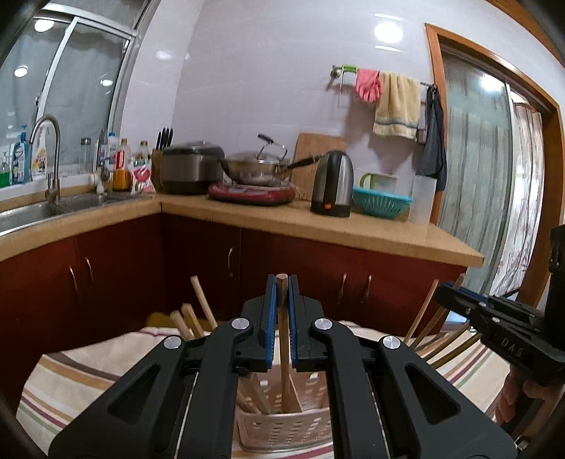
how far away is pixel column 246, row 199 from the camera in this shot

0.752m

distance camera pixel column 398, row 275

0.549m

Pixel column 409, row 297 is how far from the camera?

0.555m

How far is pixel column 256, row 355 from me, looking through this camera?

0.065m

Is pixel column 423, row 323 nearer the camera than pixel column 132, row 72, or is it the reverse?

pixel column 423, row 323

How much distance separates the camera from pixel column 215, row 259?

0.709m

